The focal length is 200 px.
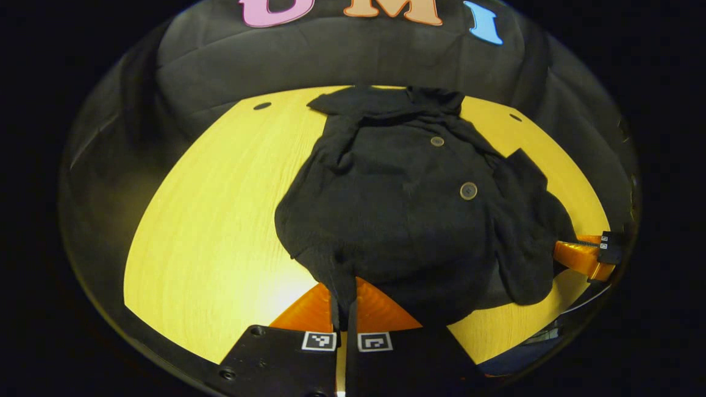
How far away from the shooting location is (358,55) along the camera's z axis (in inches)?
18.32

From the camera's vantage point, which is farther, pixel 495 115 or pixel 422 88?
pixel 495 115

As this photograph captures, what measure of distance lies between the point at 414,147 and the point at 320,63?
1.673 feet

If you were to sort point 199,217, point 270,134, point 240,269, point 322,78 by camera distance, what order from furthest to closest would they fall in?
point 322,78
point 270,134
point 199,217
point 240,269

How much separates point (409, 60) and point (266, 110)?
50.2cm

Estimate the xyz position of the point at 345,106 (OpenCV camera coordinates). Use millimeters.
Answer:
(-13, -189, 314)

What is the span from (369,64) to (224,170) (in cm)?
58.2

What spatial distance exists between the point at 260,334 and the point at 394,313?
0.239 ft

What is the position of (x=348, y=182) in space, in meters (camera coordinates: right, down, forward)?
(-0.005, -0.021, 0.218)

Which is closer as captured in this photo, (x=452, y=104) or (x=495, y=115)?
(x=452, y=104)

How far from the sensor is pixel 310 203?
0.650 feet

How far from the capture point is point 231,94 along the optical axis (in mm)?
495

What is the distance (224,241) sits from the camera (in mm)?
171

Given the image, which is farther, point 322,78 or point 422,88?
point 322,78

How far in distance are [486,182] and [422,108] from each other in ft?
0.650

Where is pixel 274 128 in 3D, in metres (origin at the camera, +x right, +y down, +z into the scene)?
(-0.148, -0.150, 0.321)

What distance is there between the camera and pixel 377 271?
14.5 centimetres

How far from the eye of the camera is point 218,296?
5.09 inches

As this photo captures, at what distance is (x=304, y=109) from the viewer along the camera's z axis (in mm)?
374

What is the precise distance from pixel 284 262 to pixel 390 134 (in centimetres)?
24.6

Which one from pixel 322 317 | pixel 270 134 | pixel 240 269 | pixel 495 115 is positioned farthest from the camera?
pixel 495 115

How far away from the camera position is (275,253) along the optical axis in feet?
0.546

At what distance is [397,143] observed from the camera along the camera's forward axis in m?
0.264
